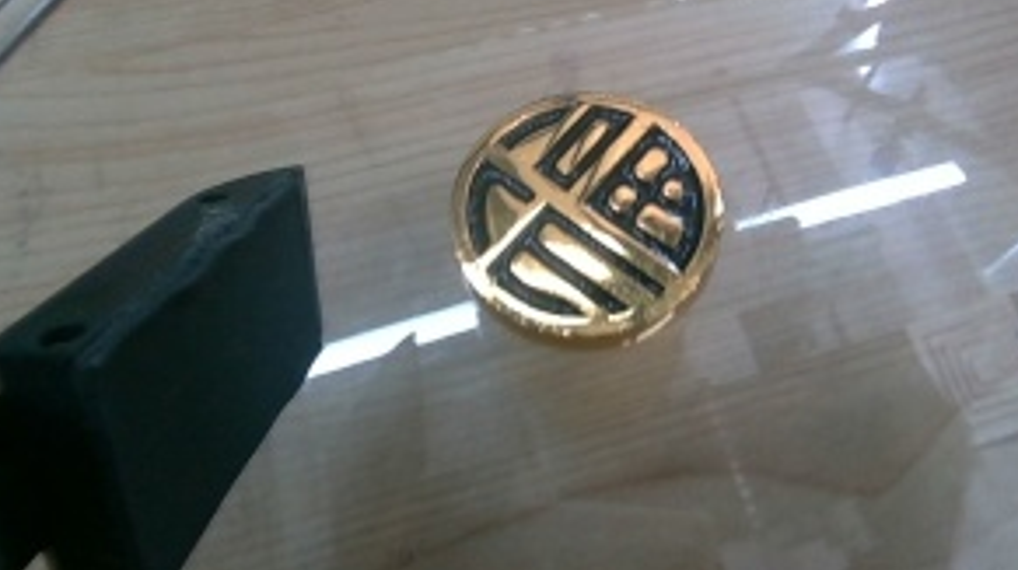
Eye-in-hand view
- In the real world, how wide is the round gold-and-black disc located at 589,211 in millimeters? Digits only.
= 33
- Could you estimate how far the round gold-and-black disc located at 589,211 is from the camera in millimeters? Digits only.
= 95
